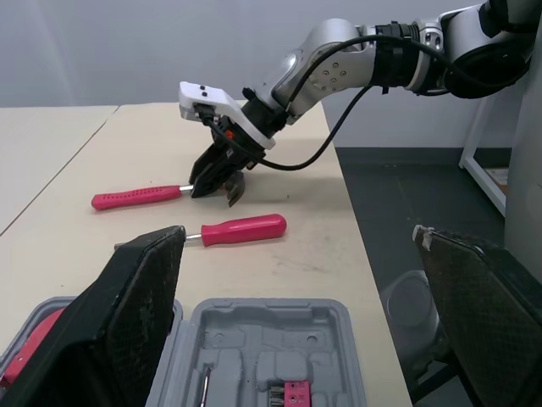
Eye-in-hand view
What's the 3D distance the spot at pixel (301, 315) to the spot at pixel (260, 108)? Reply in plain English.
Answer:
The distance from the spot at pixel (301, 315) to the spot at pixel (260, 108) is 21.3 cm.
What's the 3D distance the spot at pixel (229, 308) to the spot at pixel (483, 306)? Reply in plain English.
Answer:
The distance from the spot at pixel (229, 308) to the spot at pixel (483, 306) is 21.0 cm.
What's the 3D distance the spot at pixel (294, 249) to the spot at pixel (483, 248)? Reply in plain English.
Answer:
The distance from the spot at pixel (294, 249) to the spot at pixel (483, 248) is 26.0 cm.
Can you tell how far the spot at pixel (260, 108) is from the camera? Reply in plain English.
Answer:
From the viewpoint of this photo, the spot at pixel (260, 108) is 35.3 cm away.
Along the viewing direction, how far away is the spot at pixel (229, 209)? Reply in plain English.
Answer:
The picture puts the spot at pixel (229, 209) at a depth of 38.1 cm.
Quick sanity check: the spot at pixel (229, 308) more than 56 cm out from the camera?
Answer:
No.
From the camera's point of view, is the spot at pixel (294, 249) or the spot at pixel (483, 248) farther away? Reply in plain English.
Answer:
Of the pair the spot at pixel (483, 248) and the spot at pixel (294, 249), the one farther out is the spot at pixel (294, 249).
